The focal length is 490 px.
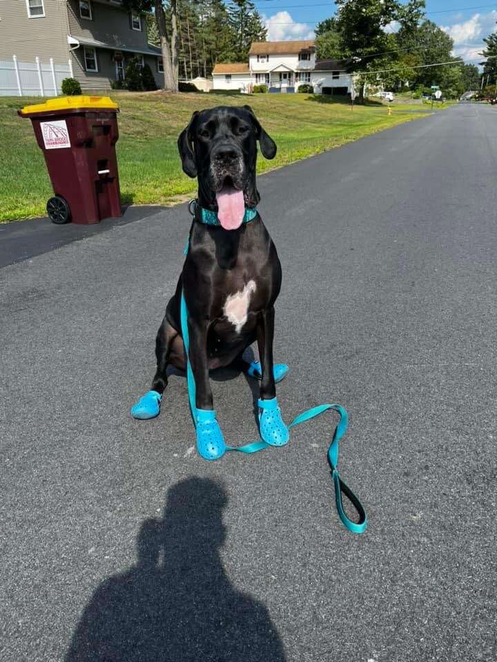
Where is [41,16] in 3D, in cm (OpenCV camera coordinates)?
(-1216, -1853, 2870)

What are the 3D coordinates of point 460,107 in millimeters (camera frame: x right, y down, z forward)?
(27130, -28630, 62375)

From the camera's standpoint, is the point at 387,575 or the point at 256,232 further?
the point at 256,232

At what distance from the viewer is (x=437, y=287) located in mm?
4871

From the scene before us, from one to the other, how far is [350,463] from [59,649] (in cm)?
145

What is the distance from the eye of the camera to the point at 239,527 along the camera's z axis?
6.72 feet

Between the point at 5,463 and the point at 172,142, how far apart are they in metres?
16.1

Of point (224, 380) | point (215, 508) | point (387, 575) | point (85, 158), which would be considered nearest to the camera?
point (387, 575)

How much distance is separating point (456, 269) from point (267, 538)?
4.31 metres

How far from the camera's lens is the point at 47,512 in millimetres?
2129

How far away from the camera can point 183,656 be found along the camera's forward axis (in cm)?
156

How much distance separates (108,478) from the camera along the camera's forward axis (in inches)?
92.2

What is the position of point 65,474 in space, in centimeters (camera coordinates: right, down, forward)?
(-89, 70, 236)

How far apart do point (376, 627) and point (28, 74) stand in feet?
95.3

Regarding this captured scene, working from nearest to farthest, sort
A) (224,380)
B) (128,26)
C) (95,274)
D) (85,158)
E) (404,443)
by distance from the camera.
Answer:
(404,443) < (224,380) < (95,274) < (85,158) < (128,26)

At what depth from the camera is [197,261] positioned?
248 centimetres

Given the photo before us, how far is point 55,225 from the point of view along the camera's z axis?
23.7 feet

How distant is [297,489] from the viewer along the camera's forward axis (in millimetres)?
2256

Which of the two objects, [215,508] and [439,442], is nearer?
[215,508]

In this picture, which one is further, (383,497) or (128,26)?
(128,26)

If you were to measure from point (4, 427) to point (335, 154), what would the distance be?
14802mm

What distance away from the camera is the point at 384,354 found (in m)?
3.57

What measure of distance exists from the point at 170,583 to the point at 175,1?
34489mm
